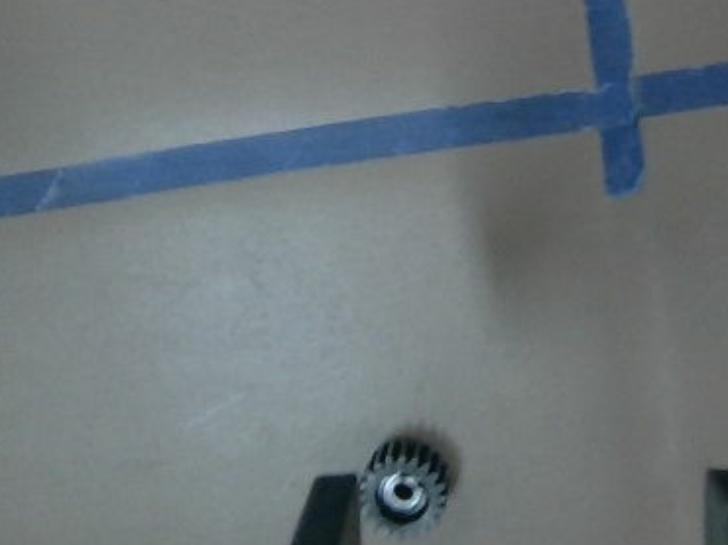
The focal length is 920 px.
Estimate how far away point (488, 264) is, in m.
0.223
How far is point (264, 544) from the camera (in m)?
0.236
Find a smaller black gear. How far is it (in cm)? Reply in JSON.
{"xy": [408, 475], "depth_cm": 22.6}
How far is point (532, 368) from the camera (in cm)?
22.7
